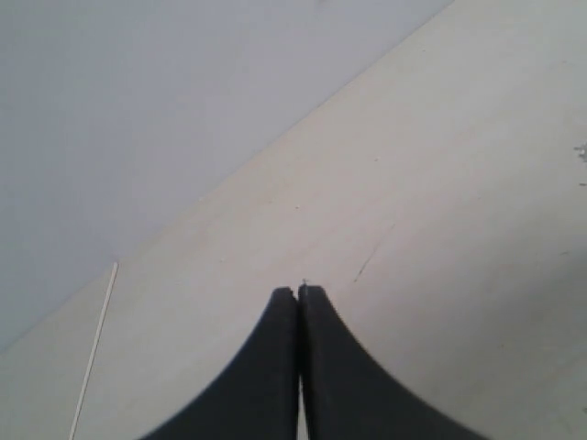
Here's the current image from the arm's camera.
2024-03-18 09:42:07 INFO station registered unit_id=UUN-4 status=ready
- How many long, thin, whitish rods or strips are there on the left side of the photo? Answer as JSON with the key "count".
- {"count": 1}
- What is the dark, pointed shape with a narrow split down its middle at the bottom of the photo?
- It appears to be the gripper of the robot or hand-held device that the camera is mounted on.
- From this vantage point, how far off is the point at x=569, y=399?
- 22.9 centimetres.
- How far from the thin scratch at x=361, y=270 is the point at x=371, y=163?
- 14.5 centimetres.
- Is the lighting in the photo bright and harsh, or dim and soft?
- The lighting is dim and soft.
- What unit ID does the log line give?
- The unit ID in the log line is UUN-4.
